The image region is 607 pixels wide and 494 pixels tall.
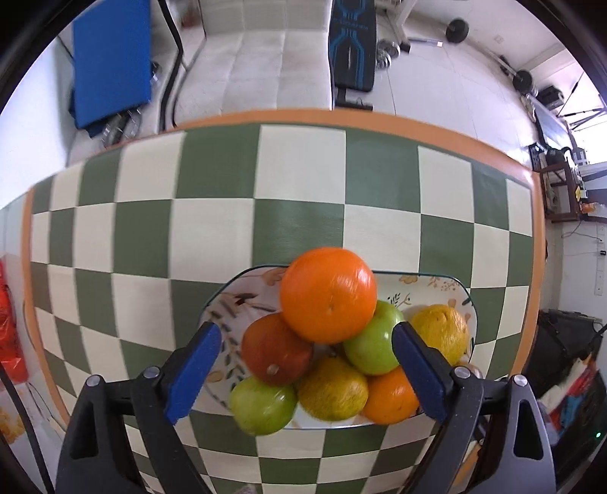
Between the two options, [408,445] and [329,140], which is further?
[408,445]

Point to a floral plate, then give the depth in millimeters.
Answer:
(227, 300), 178 millimeters

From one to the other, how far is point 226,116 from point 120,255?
18.7 cm

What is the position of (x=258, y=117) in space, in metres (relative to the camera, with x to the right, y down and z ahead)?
(-0.048, -0.144, 0.204)

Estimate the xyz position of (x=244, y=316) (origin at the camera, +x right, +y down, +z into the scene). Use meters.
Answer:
(-0.052, 0.050, 0.192)

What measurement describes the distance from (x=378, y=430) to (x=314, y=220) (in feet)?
0.864

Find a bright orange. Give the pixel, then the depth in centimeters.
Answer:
[328,294], 12.9 centimeters

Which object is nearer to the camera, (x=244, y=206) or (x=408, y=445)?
(x=244, y=206)

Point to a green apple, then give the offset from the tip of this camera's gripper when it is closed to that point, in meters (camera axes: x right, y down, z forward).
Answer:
(373, 338), offset (0.049, 0.022, 0.023)

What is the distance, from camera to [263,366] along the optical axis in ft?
0.471

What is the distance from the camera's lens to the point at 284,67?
0.481m

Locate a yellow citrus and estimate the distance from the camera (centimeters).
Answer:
[442,331], 15.8 centimeters

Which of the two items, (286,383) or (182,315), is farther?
(182,315)

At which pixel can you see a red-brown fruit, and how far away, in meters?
[275, 351], 0.144 meters

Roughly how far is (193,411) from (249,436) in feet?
0.235

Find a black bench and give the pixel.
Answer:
(351,45)

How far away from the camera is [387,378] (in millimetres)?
170

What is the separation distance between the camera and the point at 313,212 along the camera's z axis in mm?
203

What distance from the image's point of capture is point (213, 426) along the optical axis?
0.205m

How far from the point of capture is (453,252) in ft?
0.711

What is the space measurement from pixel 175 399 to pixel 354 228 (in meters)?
0.187

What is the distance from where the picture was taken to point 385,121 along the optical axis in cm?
20.8

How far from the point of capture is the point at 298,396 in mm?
165
